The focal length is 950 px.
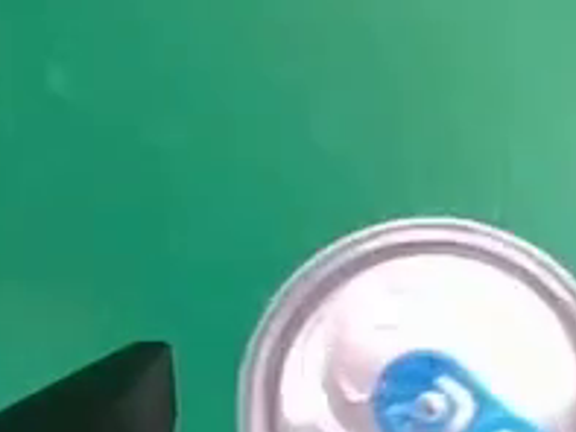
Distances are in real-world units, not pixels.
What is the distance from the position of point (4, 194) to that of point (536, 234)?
0.519 ft

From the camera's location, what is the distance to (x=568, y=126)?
0.265m

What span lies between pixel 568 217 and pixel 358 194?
0.060m

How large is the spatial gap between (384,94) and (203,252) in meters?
0.070

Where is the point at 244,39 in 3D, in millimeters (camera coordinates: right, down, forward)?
(-12, -53, 287)

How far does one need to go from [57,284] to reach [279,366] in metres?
0.169

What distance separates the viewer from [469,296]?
13.0 centimetres

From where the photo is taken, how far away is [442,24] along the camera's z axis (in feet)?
0.905

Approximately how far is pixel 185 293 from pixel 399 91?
85 mm

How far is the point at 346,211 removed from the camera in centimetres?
27.3

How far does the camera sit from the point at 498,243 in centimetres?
13.3

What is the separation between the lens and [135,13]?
29.4 centimetres

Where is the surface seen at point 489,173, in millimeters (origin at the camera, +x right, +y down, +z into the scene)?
(58, -12, 267)

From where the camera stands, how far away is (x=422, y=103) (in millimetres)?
274

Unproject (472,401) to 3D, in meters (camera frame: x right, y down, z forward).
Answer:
(0.025, 0.025, 0.127)

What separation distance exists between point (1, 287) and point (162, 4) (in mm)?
97

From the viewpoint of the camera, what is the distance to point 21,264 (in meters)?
0.289

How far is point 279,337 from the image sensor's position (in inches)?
5.18
